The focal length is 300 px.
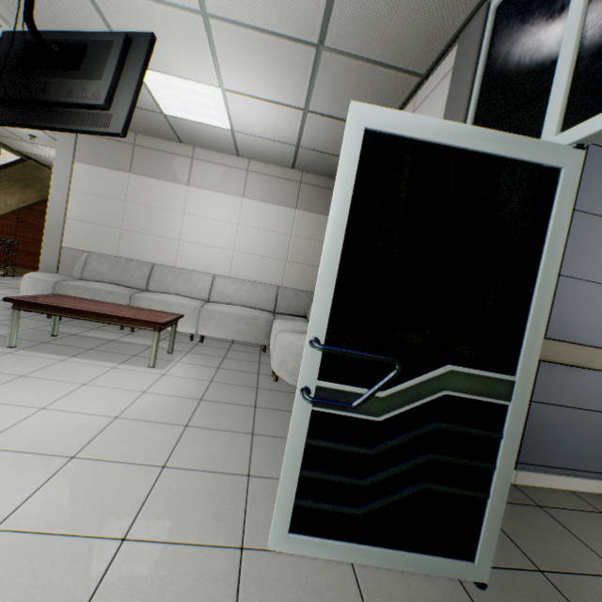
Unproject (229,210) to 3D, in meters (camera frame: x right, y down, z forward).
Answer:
(-1.33, -1.68, 5.56)

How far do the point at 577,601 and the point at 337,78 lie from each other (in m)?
4.05

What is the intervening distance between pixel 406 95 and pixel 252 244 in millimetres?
3420

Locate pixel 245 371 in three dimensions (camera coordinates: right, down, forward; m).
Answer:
(-0.71, 0.89, 3.82)

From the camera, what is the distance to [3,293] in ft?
19.0

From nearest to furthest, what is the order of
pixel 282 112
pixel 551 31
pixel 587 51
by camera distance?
pixel 587 51, pixel 551 31, pixel 282 112

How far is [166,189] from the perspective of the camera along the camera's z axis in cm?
542

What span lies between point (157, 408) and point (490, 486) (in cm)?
230

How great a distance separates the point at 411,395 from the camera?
1322 mm

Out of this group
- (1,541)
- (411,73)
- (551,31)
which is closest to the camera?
(1,541)

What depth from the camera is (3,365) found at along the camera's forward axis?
8.91 feet

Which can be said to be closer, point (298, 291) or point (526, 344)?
point (526, 344)

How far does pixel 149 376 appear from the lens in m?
3.07

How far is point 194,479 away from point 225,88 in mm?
3963

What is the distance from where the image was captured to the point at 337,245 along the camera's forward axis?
127 centimetres

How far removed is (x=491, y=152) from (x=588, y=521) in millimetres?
2474

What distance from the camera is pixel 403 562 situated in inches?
53.5

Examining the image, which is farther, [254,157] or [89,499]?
[254,157]

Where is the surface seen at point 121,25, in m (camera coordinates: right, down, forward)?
(-1.69, -2.59, 2.83)

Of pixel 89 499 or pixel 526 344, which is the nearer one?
pixel 526 344

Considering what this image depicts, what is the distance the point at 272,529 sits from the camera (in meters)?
1.33

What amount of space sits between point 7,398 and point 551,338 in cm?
406

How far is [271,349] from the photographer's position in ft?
13.0
